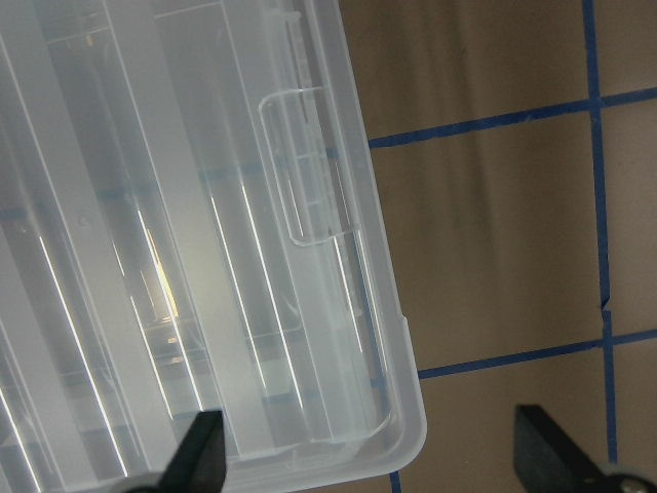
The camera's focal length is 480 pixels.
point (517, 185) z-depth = 45.4 cm
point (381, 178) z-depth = 45.1 cm
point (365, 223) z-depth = 28.3 cm
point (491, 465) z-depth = 52.0 cm
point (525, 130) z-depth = 44.3 cm
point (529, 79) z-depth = 43.3 cm
